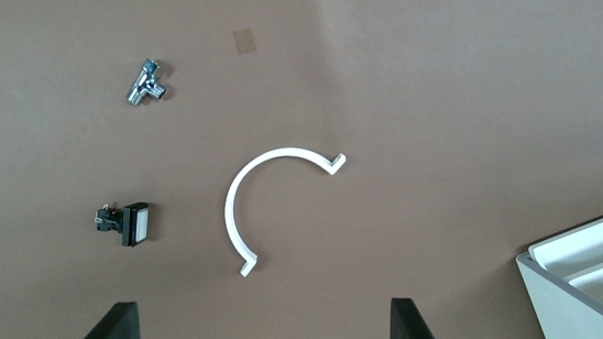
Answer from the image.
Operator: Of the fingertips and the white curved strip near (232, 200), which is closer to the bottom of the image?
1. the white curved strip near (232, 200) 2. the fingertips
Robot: 2
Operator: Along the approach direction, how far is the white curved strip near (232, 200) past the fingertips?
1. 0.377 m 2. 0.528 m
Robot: 1
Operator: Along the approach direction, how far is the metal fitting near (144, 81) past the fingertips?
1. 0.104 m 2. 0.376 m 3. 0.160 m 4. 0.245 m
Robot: 2
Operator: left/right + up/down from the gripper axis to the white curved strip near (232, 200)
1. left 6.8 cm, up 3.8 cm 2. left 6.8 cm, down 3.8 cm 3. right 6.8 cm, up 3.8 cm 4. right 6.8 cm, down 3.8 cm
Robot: 2
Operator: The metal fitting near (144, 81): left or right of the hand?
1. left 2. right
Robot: 1
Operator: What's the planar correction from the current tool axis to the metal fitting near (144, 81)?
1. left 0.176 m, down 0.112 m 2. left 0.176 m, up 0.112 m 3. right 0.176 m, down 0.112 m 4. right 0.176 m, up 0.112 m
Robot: 2
